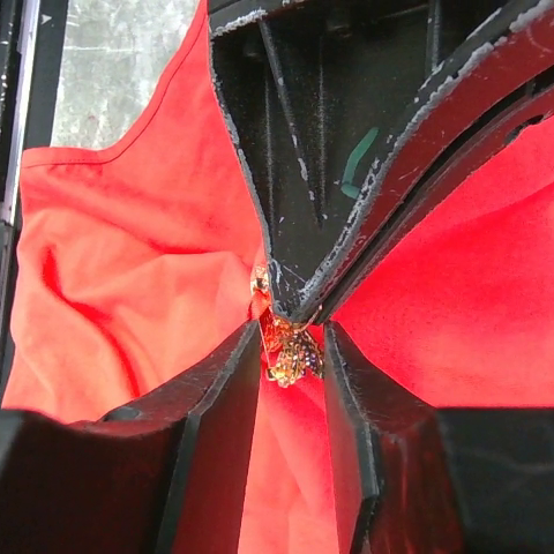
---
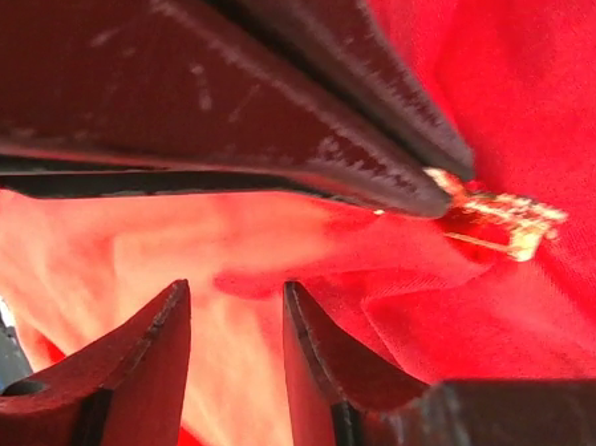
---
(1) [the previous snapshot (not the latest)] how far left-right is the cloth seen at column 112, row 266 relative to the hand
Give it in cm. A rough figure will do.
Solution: 11 left
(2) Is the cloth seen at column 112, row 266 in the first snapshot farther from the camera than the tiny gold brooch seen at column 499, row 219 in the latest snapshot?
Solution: Yes.
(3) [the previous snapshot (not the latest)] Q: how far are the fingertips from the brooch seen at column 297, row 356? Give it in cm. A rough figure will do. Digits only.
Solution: 1
